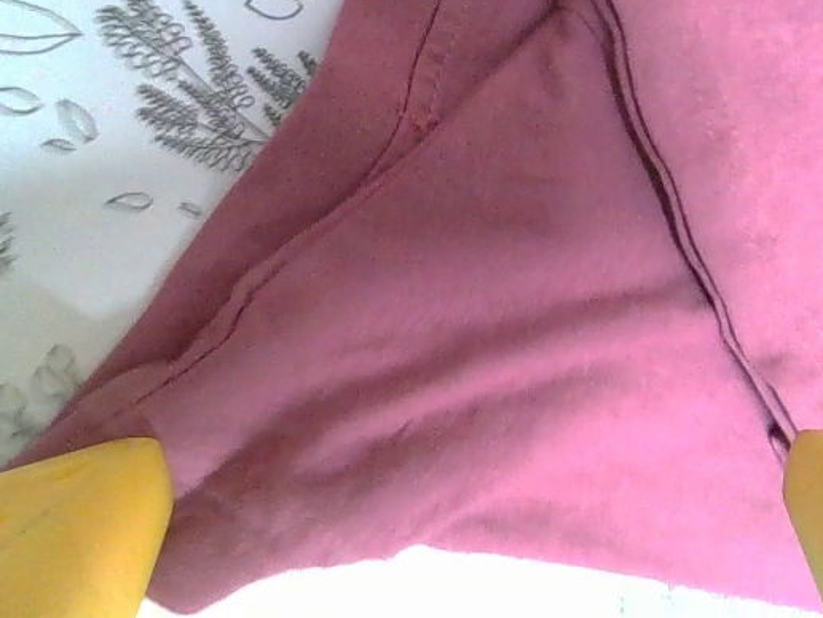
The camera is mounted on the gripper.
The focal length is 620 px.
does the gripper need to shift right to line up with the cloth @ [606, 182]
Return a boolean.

True

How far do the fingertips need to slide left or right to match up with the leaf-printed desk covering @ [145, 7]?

2.1 in to the left.

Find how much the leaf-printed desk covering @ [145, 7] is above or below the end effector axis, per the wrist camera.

2.4 in up.

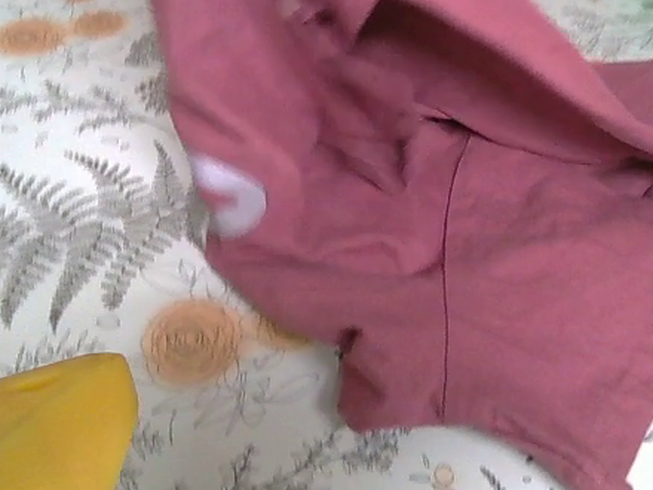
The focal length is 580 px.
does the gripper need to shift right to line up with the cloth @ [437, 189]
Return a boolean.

True

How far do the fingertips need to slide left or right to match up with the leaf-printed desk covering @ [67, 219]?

6.5 in to the left.

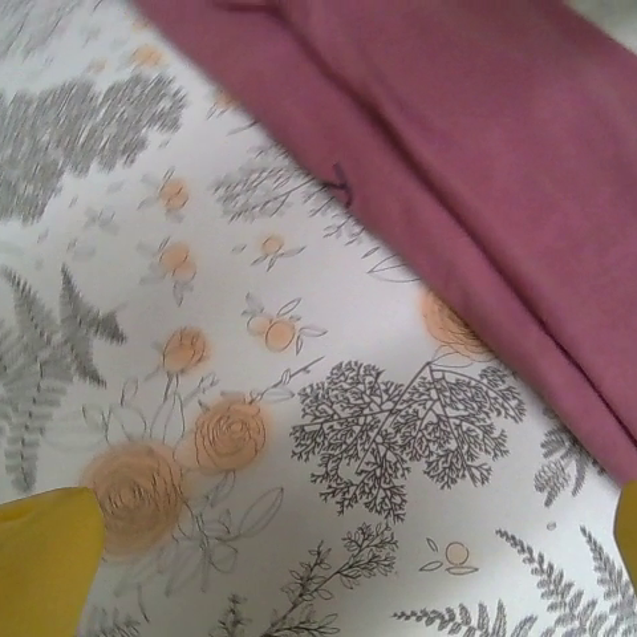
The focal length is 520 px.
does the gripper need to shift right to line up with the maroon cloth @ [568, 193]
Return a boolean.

True

